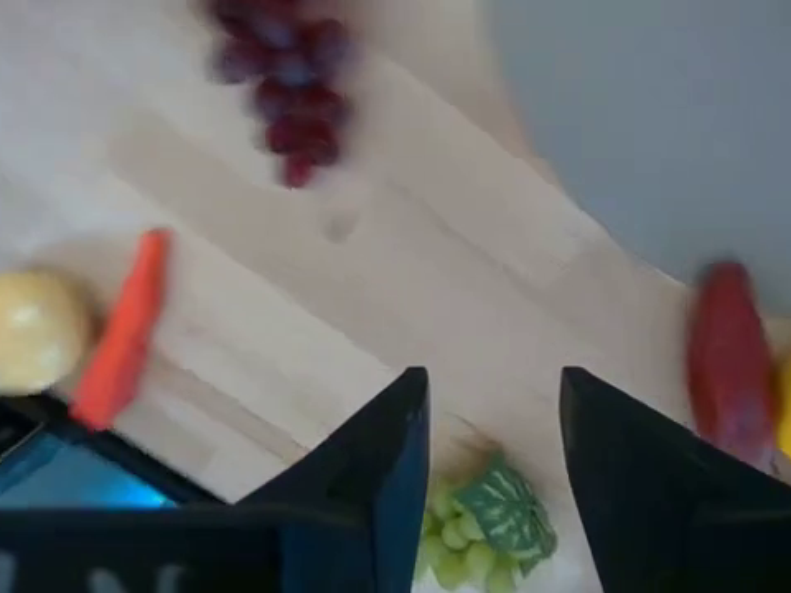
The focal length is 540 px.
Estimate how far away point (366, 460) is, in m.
0.066
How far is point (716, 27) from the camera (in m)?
0.208
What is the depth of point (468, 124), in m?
0.244
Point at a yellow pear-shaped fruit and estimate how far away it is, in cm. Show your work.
Position in the image: (9, 330)
Opposite edges: (2, 274), (8, 394)
Span in the image = sqrt((8 - 2)**2 + (394 - 274)**2) = 120 px
True span ~ 6.8 cm
Distance from the camera = focal length * true span / span in the image = 540 * 6.8 / 120 = 30.6 cm
